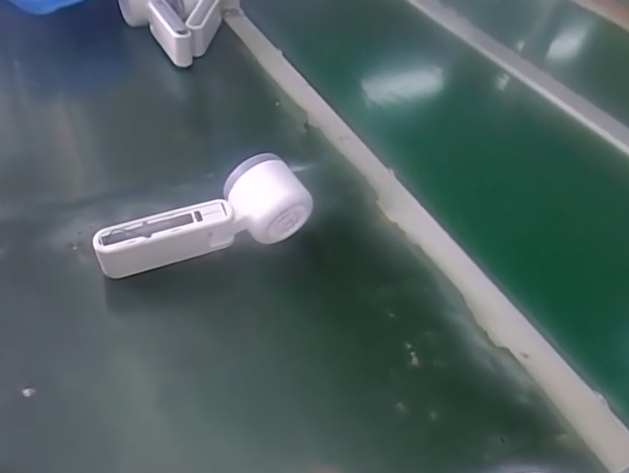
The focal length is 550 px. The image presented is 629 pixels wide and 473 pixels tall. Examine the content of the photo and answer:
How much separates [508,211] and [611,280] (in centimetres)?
29.1

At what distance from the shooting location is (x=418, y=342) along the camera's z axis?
40.3 cm

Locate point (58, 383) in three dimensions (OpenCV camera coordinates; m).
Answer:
(-0.163, 0.093, 0.348)

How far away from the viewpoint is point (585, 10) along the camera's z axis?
1077 mm

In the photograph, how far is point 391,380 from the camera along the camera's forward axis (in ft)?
1.24

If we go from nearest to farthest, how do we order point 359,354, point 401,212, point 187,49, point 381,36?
point 359,354 → point 401,212 → point 187,49 → point 381,36

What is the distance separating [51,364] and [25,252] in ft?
0.35

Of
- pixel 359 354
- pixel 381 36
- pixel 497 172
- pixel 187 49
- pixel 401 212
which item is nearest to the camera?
pixel 359 354

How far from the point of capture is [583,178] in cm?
122.5

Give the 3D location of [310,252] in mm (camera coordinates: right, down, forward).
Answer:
(-3, 13, 458)

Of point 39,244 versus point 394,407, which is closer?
point 394,407

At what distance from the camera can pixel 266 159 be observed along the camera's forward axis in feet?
1.43

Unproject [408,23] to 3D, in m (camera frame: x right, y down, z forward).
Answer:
(0.201, -0.457, 1.179)

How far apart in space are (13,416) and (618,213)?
4.073 feet

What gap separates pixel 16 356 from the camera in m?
0.36

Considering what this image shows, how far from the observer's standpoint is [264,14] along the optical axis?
3.107 ft

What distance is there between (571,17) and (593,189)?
1.213 ft

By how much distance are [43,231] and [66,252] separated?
28 mm

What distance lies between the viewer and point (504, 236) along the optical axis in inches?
53.54

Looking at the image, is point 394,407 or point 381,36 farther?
point 381,36

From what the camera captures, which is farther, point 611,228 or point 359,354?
point 611,228

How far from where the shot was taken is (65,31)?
0.61 meters

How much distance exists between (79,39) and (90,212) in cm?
27.2
